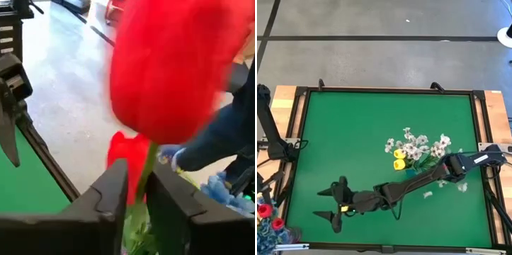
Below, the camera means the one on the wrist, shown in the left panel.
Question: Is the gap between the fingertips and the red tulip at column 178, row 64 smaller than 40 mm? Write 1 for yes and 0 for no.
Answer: 0

